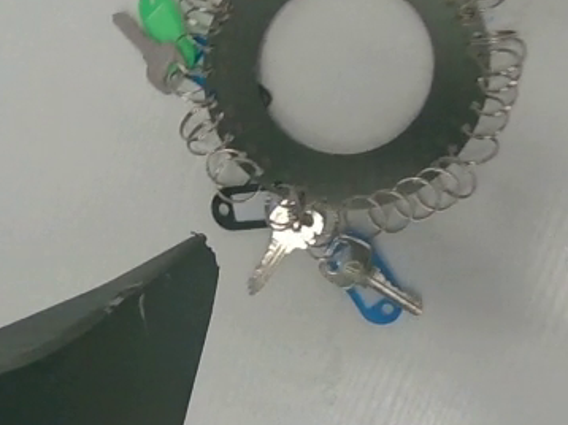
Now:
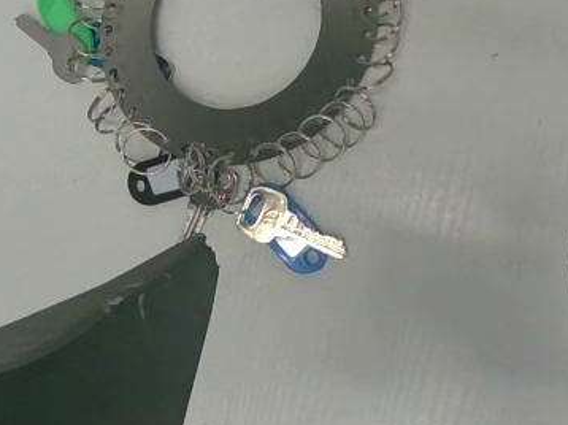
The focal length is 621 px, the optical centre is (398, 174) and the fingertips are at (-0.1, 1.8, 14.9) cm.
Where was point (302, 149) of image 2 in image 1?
[394, 206]
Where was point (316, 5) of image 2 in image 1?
[429, 65]
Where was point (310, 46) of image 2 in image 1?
[416, 106]
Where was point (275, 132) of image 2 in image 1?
[370, 185]
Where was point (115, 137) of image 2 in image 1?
[206, 159]
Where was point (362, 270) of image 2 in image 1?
[433, 327]
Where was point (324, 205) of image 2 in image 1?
[406, 261]
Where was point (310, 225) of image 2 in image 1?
[389, 279]
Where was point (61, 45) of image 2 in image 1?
[159, 53]
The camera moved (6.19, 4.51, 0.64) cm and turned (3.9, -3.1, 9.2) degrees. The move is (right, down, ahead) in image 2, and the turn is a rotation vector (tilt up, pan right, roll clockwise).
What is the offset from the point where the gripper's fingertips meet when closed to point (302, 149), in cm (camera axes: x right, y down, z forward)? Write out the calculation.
Match in image 1: (394, 206)
Lens distortion: small
With the camera's turn undone = (394, 206) rotated by (-3.9, 3.1, -9.2) degrees = (436, 246)
Disparity in x = 436 - 302 = 134 px
Pixels from centre = 436 - 398 = 38 px
Depth = (focal length * move right - pixels from centre * move ahead) / disparity = (621 * 6.19 - 38 * 0.64) / 134 = (3843.99 - 24.32) / 134 = 3819.67 / 134 = 28.5 cm
Right of the camera = (x - centre x) * depth / focal length = (302 - 398) * 28.5 / 621 = -4.4 cm
Down from the camera = (y - centre y) * depth / focal length = (149 - 174) * 28.5 / 621 = -1.1 cm
From the fingertips = (right, down, depth) - fingertips = (-4.4, -1.1, 28.5) - (-0.1, 1.8, 14.9) = (-4.3, -2.9, 13.6) cm
Is that point where the fingertips would close? no
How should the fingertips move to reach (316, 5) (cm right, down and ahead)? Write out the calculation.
Match in image 1: (429, 65)
Lens distortion: small
With the camera's turn undone = (429, 65) rotated by (-3.9, 3.1, -9.2) degrees = (448, 101)
Disparity in x = 448 - 316 = 132 px
Pixels from centre = 448 - 398 = 50 px
Depth = (focal length * move right - pixels from centre * move ahead) / disparity = (621 * 6.19 - 50 * 0.64) / 132 = (3843.99 - 32) / 132 = 3811.99 / 132 = 28.9 cm
Right of the camera = (x - centre x) * depth / focal length = (316 - 398) * 28.9 / 621 = -3.8 cm
Down from the camera = (y - centre y) * depth / focal length = (5 - 174) * 28.9 / 621 = -7.9 cm
From the fingertips = (right, down, depth) - fingertips = (-3.8, -7.9, 28.9) - (-0.1, 1.8, 14.9) = (-3.7, -9.7, 14.0) cm
Is that point where the fingertips would close? no
